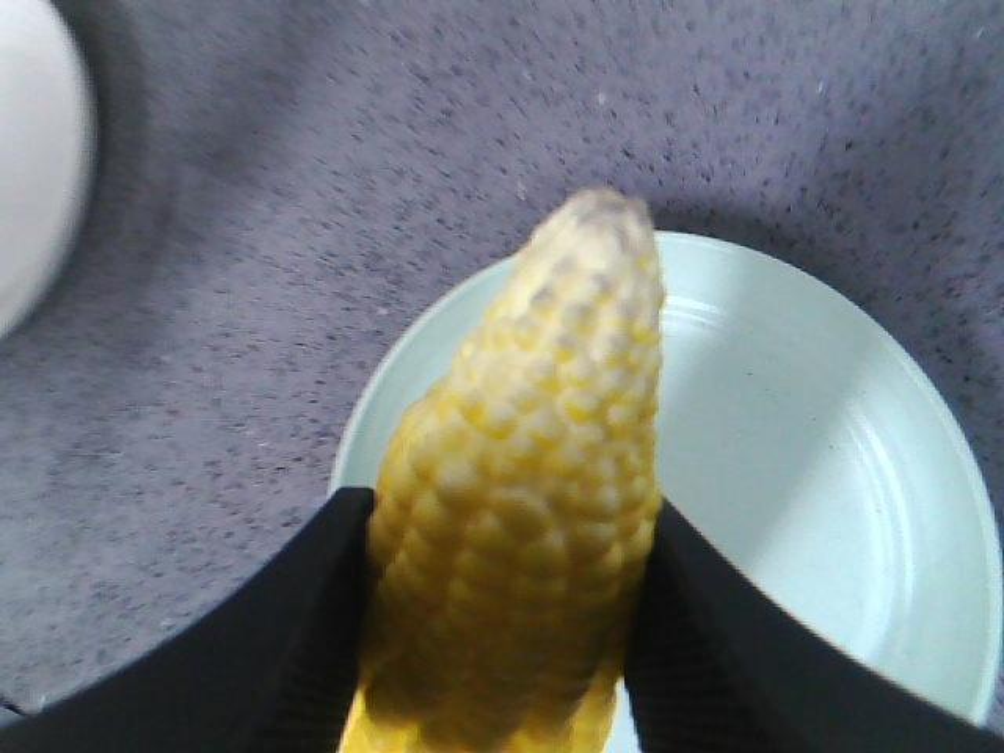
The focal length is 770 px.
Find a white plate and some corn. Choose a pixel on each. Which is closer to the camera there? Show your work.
White plate: pixel (813, 454), depth: about 23.6 cm
Corn: pixel (513, 516), depth: about 9.1 cm
Compare the depths: 9.1 < 23.6
Closer: corn
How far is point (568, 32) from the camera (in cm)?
28.4
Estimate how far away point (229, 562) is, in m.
0.311
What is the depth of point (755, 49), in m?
0.261
